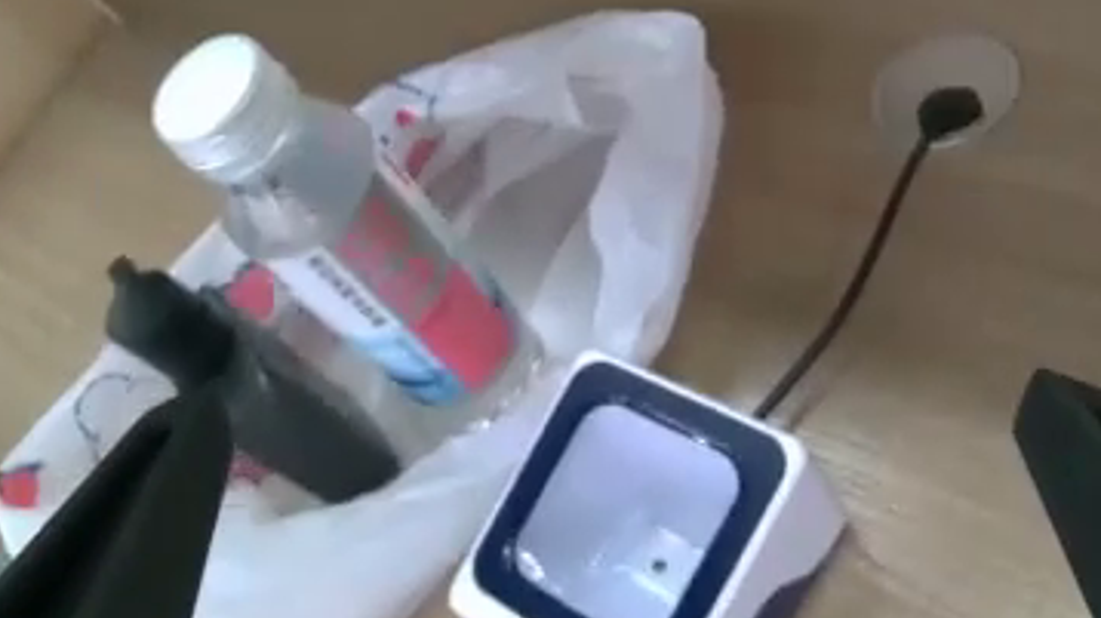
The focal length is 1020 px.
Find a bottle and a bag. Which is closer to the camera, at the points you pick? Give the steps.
Bottle: at (330, 216), depth ≈ 31.7 cm
Bag: at (555, 130), depth ≈ 45.3 cm
Compare the depths: 31.7 < 45.3
Answer: bottle
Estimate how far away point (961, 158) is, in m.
0.399
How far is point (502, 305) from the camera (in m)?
0.398
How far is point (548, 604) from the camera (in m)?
0.327
